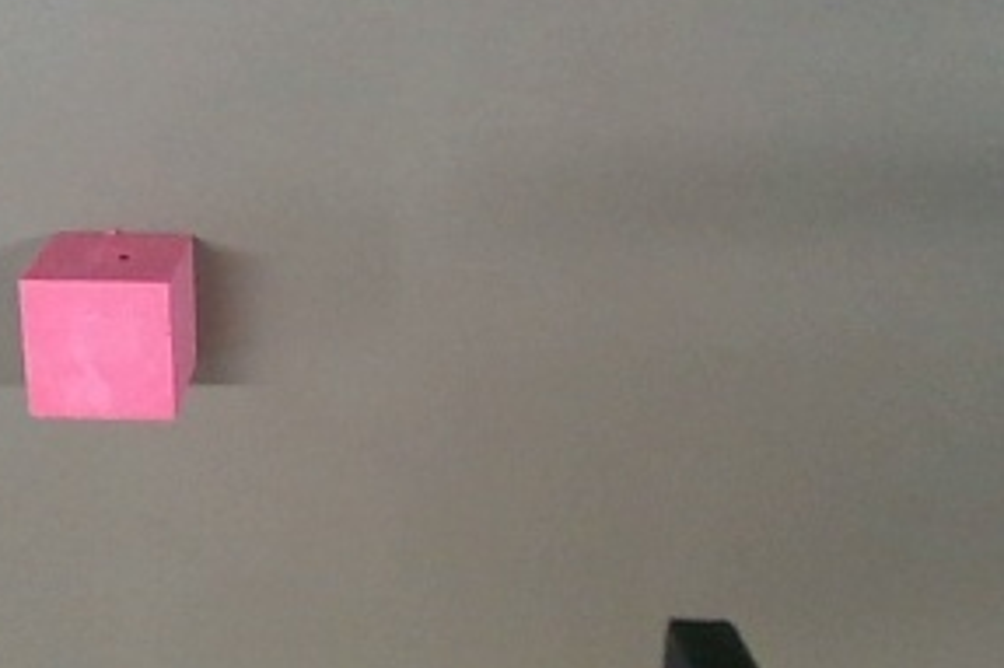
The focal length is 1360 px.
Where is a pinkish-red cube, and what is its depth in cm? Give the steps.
Location: (110, 323)
Edges: (106, 232), (106, 417)
Span in pixels = 417 - 232 = 185 px
True span: about 7.8 cm
Distance from the camera = focal length * true span / span in pixels = 1360 * 7.8 / 185 = 57.3 cm
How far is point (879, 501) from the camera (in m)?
0.604
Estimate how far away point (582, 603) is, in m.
0.623
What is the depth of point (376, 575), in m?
0.624
